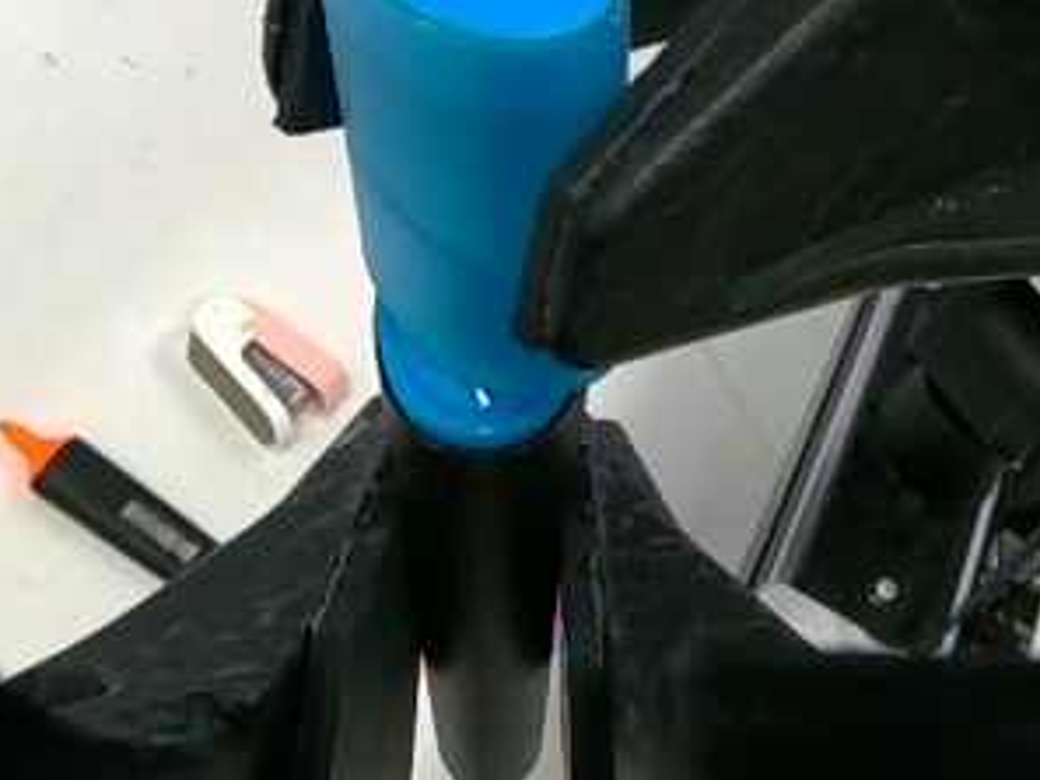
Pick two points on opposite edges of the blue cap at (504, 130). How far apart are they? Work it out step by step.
Real size ~ 1.7 cm
Edge pixels: (351, 155), (603, 114)
Size in pixels = sqrt((603 - 351)**2 + (155 - 114)**2) = 255 px
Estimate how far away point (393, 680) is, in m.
0.108
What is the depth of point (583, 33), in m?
0.080
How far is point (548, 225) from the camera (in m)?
0.084
